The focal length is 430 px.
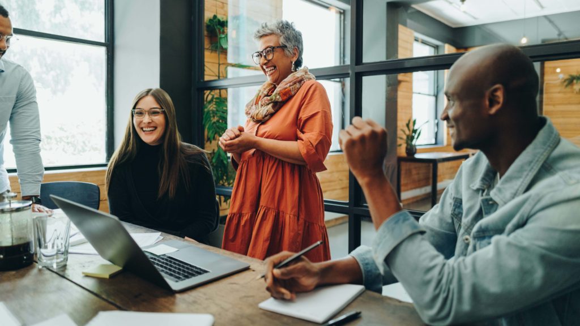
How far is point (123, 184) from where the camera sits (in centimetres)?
205

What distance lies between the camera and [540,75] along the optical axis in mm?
2035

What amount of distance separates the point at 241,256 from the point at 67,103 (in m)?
3.08

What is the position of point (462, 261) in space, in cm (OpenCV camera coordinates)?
(32, 18, 79)

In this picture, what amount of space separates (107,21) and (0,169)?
2.08 m

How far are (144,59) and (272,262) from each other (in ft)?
10.3

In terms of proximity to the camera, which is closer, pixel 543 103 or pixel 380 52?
pixel 543 103

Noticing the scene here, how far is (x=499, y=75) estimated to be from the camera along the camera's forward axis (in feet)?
2.68

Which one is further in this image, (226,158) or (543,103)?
(226,158)

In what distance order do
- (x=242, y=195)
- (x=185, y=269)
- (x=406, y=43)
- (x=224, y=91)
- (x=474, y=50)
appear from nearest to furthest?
(x=474, y=50) < (x=185, y=269) < (x=242, y=195) < (x=406, y=43) < (x=224, y=91)

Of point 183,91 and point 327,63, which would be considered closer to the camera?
point 327,63

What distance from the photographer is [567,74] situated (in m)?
1.99

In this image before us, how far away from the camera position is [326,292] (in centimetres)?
99

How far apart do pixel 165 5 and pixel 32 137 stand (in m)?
1.72

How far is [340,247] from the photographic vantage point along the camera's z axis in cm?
302

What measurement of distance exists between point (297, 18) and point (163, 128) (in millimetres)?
1588

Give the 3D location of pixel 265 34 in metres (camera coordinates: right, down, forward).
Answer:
(-0.12, -0.60, 2.00)

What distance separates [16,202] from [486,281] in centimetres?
131

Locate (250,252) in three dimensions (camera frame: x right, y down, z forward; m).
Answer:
(-0.18, 0.40, 1.90)

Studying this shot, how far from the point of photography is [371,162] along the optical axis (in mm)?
854

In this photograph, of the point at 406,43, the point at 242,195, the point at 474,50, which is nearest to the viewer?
the point at 474,50

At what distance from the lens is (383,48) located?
261 centimetres

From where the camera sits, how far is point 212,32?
12.3 ft
